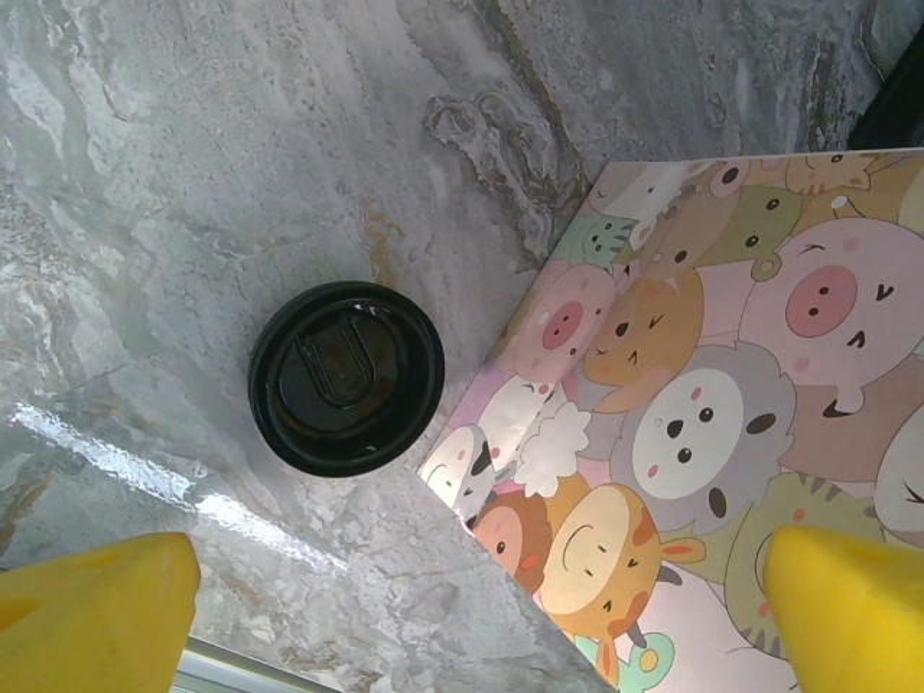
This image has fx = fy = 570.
A stop to keep the black lid from being dragged toward the gripper should go on which side of the black lid, right or left, in the camera's view?
A) right
B) left
Answer: A) right
If this photo were mirrored horizontally, on which side of the black lid would the gripper appear, right or left?
A) right
B) left
Answer: B) left
